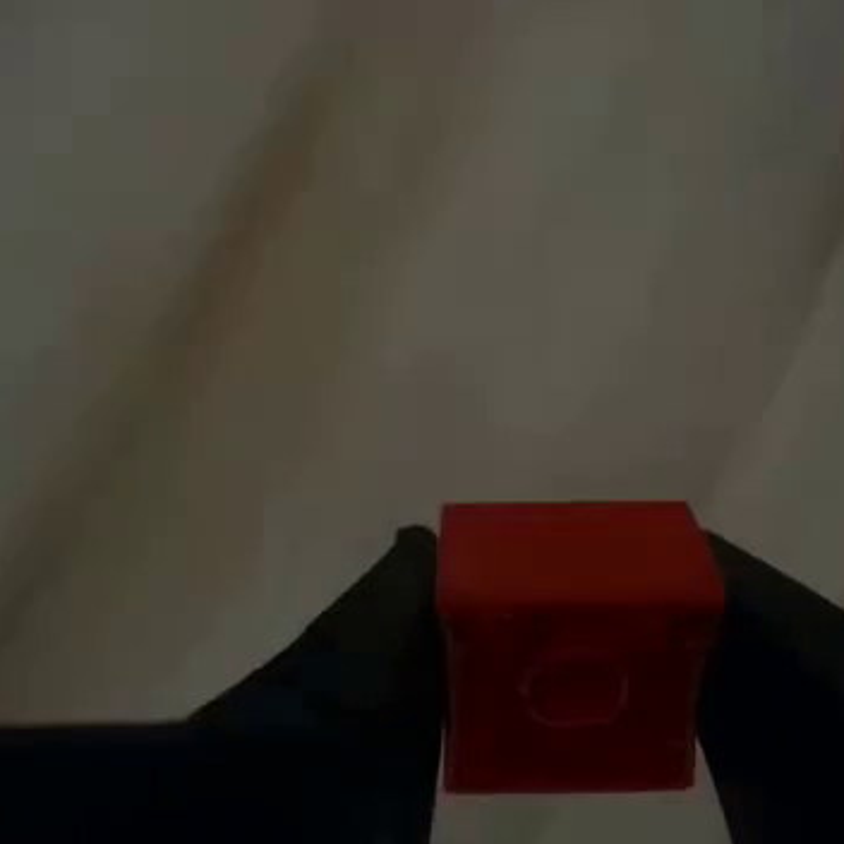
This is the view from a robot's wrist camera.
Input: Does the red block measure wider than 4 centimetres across?
Output: No
Input: Give me the depth of the red block.
Output: ~8.5 centimetres
